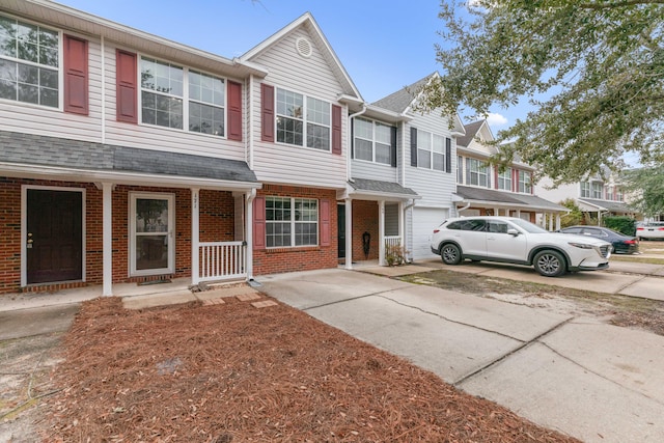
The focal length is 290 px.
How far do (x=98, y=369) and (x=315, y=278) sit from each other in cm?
529

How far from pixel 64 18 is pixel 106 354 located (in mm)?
6499

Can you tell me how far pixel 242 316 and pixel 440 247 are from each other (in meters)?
8.36

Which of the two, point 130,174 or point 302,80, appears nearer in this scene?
point 130,174

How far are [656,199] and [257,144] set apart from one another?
26.4 metres

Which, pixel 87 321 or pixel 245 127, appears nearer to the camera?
pixel 87 321

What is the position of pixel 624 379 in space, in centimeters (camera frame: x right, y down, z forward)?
(293, 158, 296)

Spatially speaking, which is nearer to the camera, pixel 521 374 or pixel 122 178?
pixel 521 374

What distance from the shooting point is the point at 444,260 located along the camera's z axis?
10.9 m

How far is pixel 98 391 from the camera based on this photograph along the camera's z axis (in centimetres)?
259

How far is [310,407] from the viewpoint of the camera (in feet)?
7.93

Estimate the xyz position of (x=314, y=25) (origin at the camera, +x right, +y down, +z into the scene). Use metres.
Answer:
(-0.50, -5.78, 8.69)

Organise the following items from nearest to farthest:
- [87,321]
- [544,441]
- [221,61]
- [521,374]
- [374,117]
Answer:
[544,441] → [521,374] → [87,321] → [221,61] → [374,117]

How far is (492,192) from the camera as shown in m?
16.4

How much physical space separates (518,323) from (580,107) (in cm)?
426

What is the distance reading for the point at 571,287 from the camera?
23.5 ft

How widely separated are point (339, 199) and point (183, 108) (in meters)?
5.09

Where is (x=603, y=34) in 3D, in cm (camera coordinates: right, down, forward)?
(475, -327, 516)

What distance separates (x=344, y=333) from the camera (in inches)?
162

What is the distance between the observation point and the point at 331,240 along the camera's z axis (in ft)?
31.1

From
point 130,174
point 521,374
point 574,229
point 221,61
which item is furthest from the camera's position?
point 574,229

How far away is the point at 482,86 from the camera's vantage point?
5.63 metres

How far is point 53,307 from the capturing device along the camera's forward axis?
512 cm
